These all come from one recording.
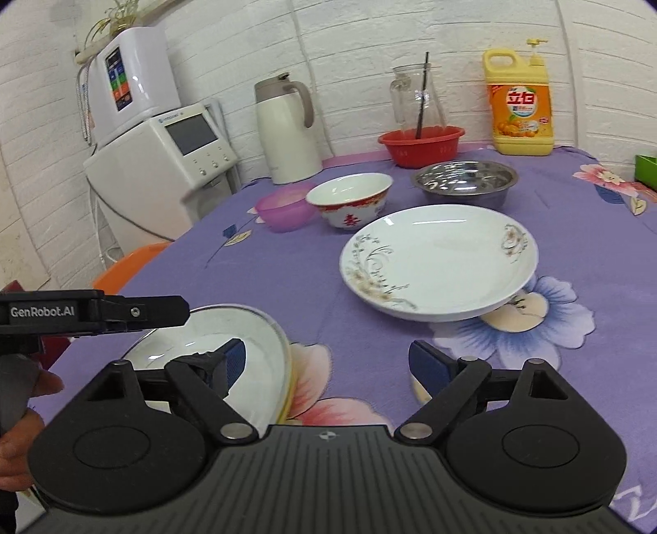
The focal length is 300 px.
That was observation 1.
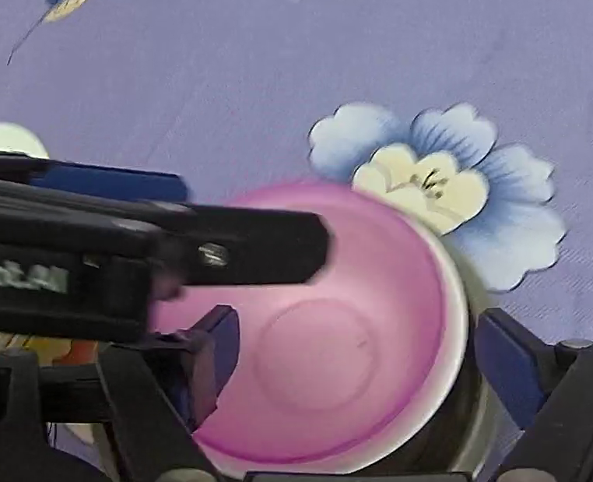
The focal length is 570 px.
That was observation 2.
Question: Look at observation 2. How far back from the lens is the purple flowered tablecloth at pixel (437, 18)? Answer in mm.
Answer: 359

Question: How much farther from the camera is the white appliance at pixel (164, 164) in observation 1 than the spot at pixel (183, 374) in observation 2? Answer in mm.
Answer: 548

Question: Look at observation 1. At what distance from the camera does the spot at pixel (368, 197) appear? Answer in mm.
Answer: 345

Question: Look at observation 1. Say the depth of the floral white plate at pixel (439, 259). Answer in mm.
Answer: 292

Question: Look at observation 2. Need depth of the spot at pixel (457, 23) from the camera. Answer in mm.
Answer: 352

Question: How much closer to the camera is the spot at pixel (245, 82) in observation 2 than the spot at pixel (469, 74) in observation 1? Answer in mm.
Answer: 207

